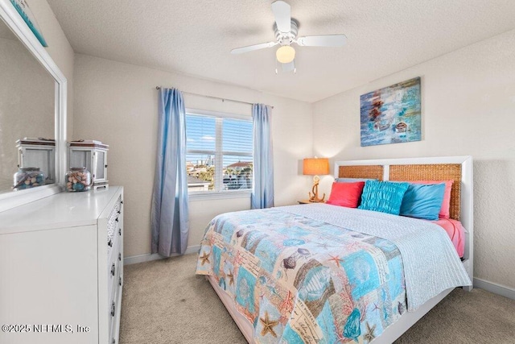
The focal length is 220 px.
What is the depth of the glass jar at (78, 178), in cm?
183.6
